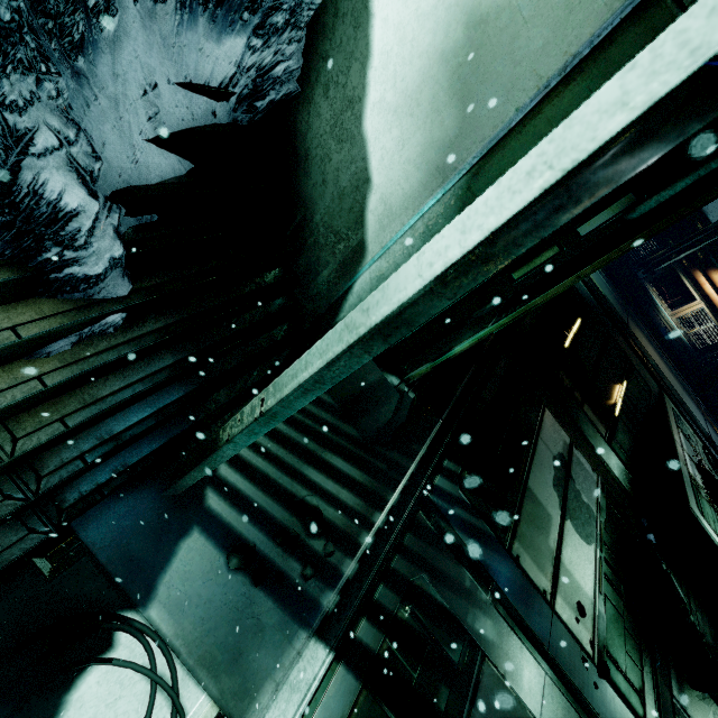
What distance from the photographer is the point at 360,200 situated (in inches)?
82.7

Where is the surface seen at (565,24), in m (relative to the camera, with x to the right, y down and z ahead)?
(0.79, -1.27, 1.37)

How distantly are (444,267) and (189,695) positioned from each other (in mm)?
2182

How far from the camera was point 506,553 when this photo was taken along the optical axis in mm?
3389

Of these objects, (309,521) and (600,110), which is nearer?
(600,110)

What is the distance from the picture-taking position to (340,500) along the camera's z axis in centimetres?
256

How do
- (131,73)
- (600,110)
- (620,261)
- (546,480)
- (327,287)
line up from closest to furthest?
(600,110), (131,73), (327,287), (546,480), (620,261)

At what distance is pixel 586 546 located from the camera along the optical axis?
4.30m

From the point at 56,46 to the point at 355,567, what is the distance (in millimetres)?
2799

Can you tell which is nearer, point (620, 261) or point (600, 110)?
point (600, 110)

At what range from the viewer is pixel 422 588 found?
265cm

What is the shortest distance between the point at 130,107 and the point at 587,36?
5.76ft

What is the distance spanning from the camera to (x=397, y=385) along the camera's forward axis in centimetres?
259

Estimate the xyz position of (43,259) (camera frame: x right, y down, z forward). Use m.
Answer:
(-1.13, -0.36, 1.29)

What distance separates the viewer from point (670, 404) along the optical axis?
25.7 ft

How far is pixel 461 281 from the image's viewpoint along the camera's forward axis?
62 cm

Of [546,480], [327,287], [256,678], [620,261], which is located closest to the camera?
[256,678]

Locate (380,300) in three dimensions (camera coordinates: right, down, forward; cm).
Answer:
(4, -12, 72)

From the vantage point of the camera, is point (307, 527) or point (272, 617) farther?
point (307, 527)

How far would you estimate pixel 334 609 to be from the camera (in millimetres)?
2197

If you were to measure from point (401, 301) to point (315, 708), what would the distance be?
2349 millimetres

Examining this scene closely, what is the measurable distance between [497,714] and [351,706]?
1.29m

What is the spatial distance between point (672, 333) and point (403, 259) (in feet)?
42.7
